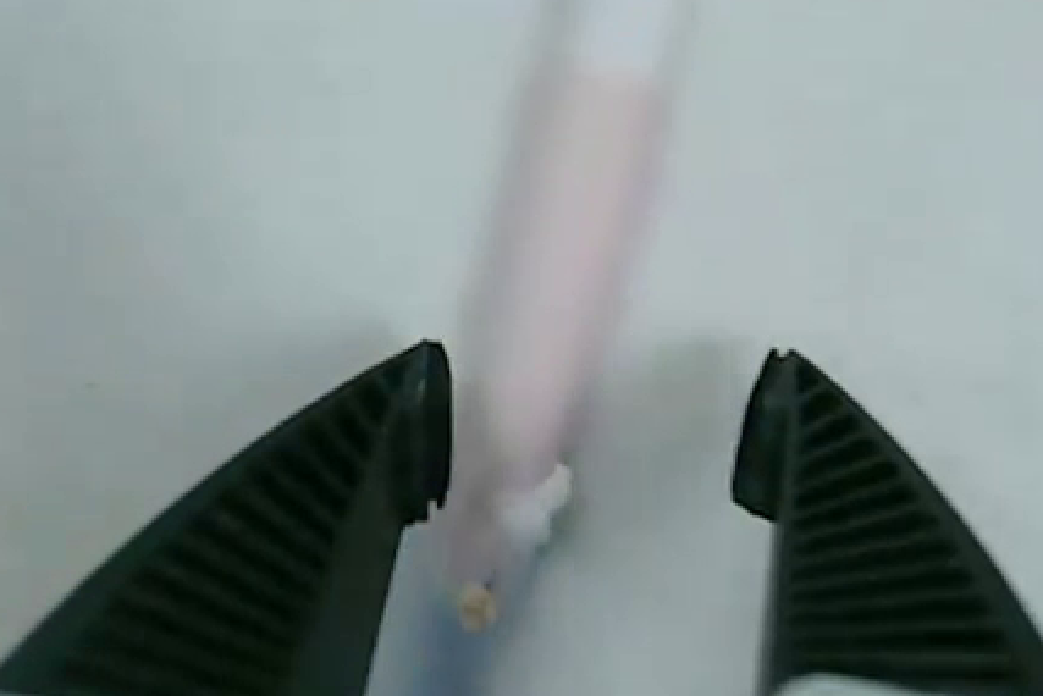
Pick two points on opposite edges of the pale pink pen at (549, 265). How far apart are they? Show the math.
True size ≈ 1.8 cm
Edge pixels: (492, 249), (623, 286)
Size in pixels = sqrt((623 - 492)^2 + (286 - 249)^2) = 136 px
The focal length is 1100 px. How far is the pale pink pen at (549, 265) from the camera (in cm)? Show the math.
Distance = focal length * true size / size in pixels = 1100 * 1.8 / 136 = 14.6 cm
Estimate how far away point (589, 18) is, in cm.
13.9
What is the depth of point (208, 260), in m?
0.154
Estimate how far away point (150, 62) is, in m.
0.149
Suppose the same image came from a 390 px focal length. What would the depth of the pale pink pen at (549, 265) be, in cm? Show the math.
Distance = focal length * true size / size in pixels = 390 * 1.8 / 136 = 5.2 cm
